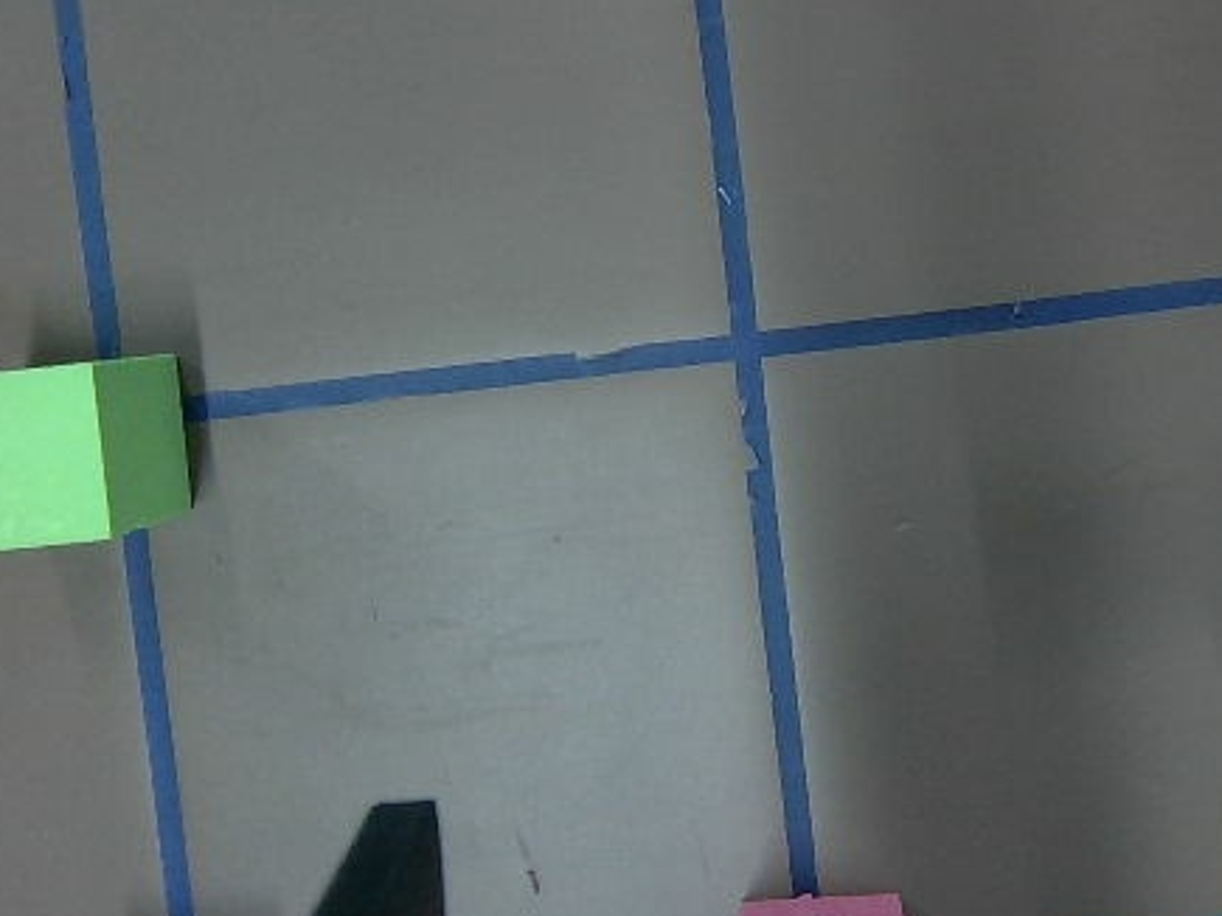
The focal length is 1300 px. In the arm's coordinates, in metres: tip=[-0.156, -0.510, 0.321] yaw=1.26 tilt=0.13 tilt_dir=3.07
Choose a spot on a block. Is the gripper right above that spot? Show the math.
Block: pixel (51, 456)
Going straight down, the gripper lands at: (799, 524)
Error right in the picture ≈ -0.250 m
Error up in the picture ≈ 0.033 m
Picture right, in the arm's axes = (cos(yaw), sin(yaw)) = (cos(1.26), sin(1.26)) = (0.306, 0.952)
Picture up, in the arm's axes = (-sin(yaw), cos(yaw)) = (-0.952, 0.306)
Move = error right × picture right + error up × picture up = -0.250 × (0.306, 0.952) + 0.033 × (-0.952, 0.306) = (-0.108, -0.228) m
New position = tip + move = (-0.156, -0.510) + (-0.108, -0.228) = (-0.264, -0.738) m
Length of the move = √((-0.108)² + (-0.228)²) = 0.252 m
Lined up (within 0.02 m)? 0.252 ≥ 0.02, so no
